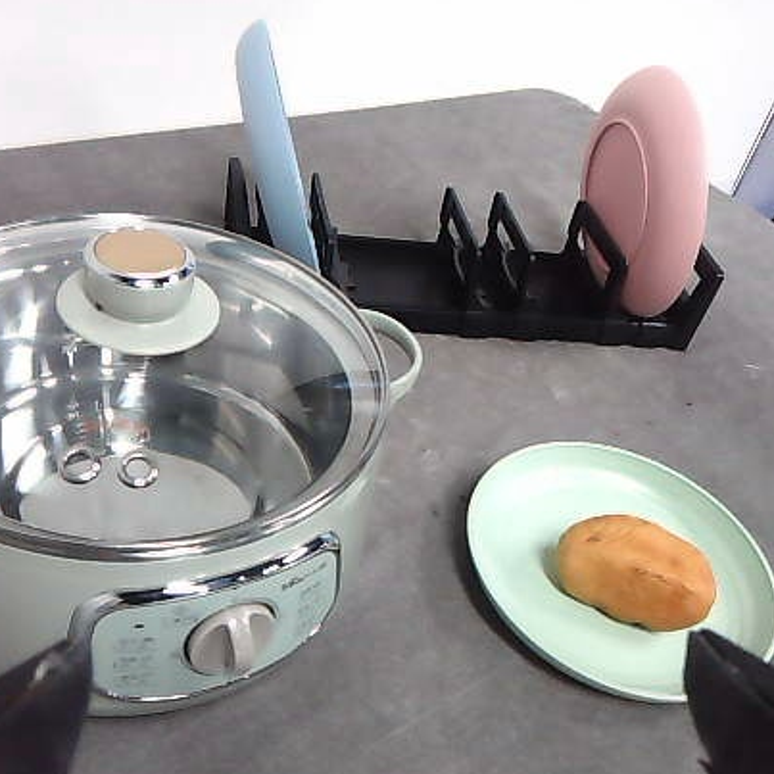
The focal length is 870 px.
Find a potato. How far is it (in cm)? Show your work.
Pixel: (625, 565)
Opposite edges: (562, 534), (710, 608)
Apparent size = √((710 − 562)² + (608 − 534)²) = 165 px
Physical size ≈ 9.4 cm
Distance from the camera = focal length × physical size / apparent size = 870 × 9.4 / 165 = 49.6 cm
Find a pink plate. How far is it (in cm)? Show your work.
Pixel: (646, 175)
Opposite edges: (643, 70), (643, 315)
Apparent size = 315 − 70 = 245 px
Physical size ≈ 19.3 cm
Distance from the camera = focal length × physical size / apparent size = 870 × 19.3 / 245 = 68.5 cm
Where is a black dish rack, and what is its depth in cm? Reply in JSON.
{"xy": [448, 285], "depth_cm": 76.9}
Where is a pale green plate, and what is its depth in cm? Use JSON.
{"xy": [538, 488], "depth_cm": 60.6}
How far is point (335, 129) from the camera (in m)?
0.984
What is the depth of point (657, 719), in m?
0.497
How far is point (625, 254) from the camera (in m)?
0.716
